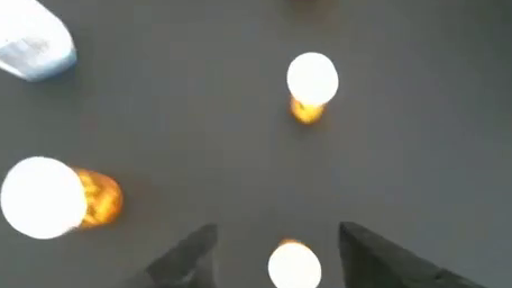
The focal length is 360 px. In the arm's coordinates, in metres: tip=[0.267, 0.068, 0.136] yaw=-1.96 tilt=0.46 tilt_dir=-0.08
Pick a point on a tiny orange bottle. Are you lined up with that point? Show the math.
Tiny orange bottle: pixel (294, 267)
Spot straight below the gripper: (289, 215)
Offset right in the image ≈ 0.003 m
Offset up in the image ≈ -0.027 m
Image right, in the arm's axes = (cos(yaw), sin(yaw)) = (cos(-1.96), sin(-1.96)) = (-0.379, -0.925)
Image up, in the arm's axes = (-sin(yaw), cos(yaw)) = (0.925, -0.379)
Move = offset right × image right + offset up × image up = 0.003 × (-0.379, -0.925) + (-0.027) × (0.925, -0.379) = (-0.026, 0.007) m
New position = tip + move = (0.267, 0.068) + (-0.026, 0.007) = (0.241, 0.075) m
Distance to move = √((-0.026)² + 0.007²) = 0.027 m
Lined up (within 0.02 m)? 0.027 ≥ 0.02, so no
